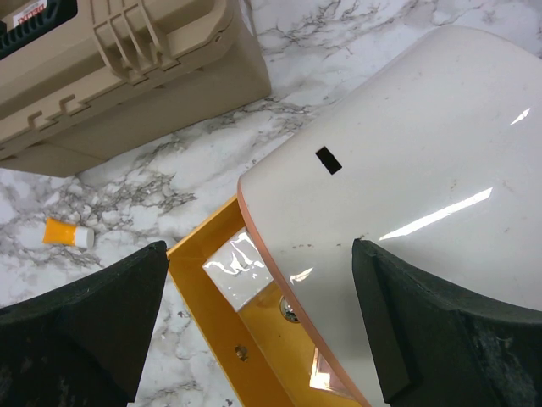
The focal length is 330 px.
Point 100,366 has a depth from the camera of 9.1 centimetres.
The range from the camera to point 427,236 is 15.7 centimetres.
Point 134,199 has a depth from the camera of 53.7 centimetres.
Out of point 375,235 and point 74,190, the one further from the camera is point 74,190.
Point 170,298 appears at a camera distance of 49.0 centimetres.
